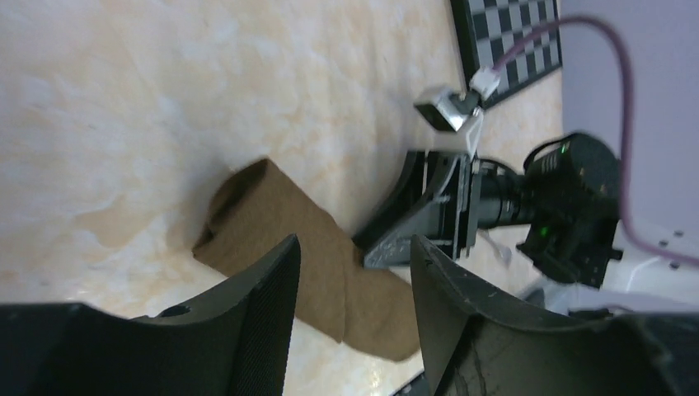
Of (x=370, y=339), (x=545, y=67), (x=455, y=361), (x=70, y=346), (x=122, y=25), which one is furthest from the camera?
(x=545, y=67)

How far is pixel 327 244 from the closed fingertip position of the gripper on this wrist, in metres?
0.155

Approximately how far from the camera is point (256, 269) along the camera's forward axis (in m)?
0.105

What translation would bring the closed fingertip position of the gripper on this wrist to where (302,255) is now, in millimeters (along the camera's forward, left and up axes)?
(133, 41, -26)

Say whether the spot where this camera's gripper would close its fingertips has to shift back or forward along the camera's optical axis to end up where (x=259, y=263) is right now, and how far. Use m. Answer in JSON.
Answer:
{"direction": "back", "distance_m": 0.039}

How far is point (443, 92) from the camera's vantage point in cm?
31.0

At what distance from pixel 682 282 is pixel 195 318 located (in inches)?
15.69

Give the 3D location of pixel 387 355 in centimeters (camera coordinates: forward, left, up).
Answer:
(37.6, -3.4, -16.7)

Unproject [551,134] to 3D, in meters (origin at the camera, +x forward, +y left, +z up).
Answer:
(0.679, -0.376, 0.123)

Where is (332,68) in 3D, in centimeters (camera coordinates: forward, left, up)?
(31.8, 2.0, 11.6)

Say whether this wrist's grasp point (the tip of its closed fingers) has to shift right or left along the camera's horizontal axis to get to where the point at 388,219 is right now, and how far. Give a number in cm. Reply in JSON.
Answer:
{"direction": "right", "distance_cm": 3.2}

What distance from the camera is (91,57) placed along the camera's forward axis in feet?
0.659

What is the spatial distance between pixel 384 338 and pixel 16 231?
302 mm

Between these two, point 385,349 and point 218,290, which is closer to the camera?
point 218,290

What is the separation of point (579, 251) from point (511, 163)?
0.855 feet

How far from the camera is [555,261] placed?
1.123ft

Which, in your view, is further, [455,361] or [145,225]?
[145,225]

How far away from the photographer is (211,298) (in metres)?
0.083

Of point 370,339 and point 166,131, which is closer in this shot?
point 166,131

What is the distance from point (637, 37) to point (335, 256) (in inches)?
28.58

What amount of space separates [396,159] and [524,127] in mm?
332

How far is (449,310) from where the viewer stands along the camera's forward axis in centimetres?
8.5

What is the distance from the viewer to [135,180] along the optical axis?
218 mm

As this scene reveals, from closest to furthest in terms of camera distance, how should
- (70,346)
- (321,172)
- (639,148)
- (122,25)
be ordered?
(70,346) → (122,25) → (321,172) → (639,148)

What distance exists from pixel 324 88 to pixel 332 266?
0.155 meters

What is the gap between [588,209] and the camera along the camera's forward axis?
0.303 meters

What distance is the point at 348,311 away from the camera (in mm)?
328
